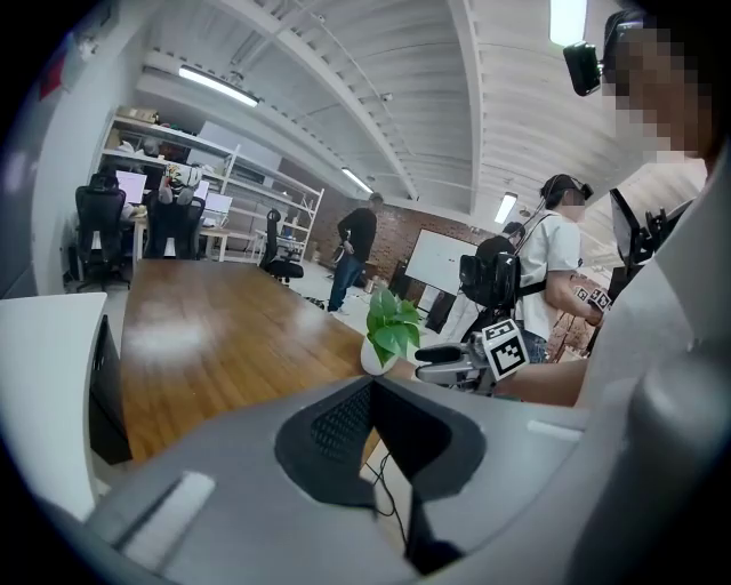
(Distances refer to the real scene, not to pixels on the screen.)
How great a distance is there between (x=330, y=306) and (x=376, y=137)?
2629mm

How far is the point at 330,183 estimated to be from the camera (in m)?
4.06

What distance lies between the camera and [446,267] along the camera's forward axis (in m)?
2.71

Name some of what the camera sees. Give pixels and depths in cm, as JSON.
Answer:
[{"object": "plant", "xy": [391, 328], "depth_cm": 33.7}]

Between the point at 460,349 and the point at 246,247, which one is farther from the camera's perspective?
the point at 246,247

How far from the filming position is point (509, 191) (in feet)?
7.40

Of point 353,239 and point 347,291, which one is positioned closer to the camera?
point 353,239

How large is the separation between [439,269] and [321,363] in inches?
108.71

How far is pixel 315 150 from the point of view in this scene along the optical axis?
2.92 m

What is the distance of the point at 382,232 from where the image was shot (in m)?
4.52

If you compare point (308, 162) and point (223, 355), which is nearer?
point (223, 355)

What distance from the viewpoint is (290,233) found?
3.27m

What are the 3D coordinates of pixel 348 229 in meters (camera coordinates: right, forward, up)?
(-0.271, 2.024, 0.791)

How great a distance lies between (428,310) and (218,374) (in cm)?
388.4

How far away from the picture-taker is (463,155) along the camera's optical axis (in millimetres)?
2029

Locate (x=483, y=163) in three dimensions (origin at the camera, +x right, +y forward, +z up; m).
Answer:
(1.696, 1.987, 1.969)

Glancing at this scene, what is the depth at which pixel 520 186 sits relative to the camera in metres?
2.00

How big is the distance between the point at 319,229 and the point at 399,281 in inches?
124.72
